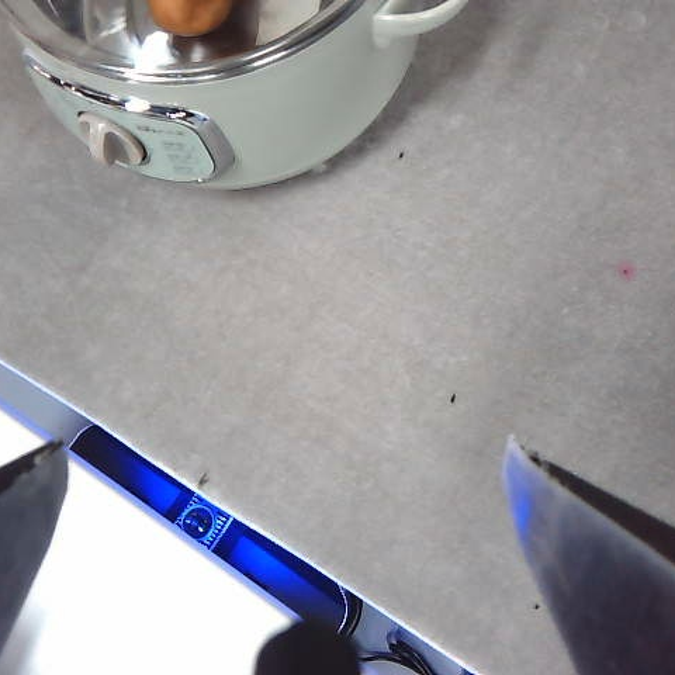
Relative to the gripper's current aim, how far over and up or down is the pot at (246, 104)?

left: 2.6 centimeters, up: 6.5 centimeters

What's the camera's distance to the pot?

32.3 centimeters

